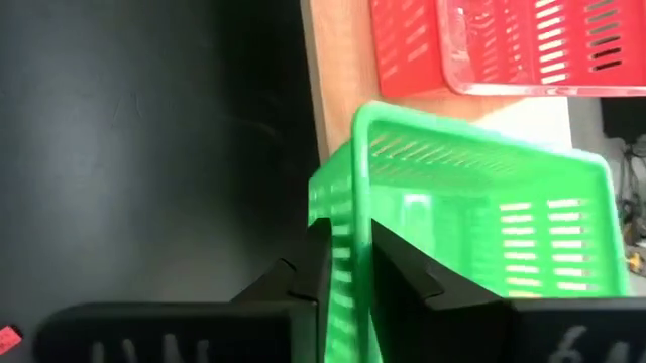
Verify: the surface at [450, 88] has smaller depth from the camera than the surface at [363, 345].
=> no
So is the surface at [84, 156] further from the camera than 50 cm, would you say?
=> no
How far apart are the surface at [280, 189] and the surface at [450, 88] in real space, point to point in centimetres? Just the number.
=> 19.5
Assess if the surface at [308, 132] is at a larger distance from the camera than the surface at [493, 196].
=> yes
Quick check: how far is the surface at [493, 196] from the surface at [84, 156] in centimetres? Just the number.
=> 27.7
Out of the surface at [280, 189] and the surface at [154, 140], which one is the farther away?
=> surface at [280, 189]
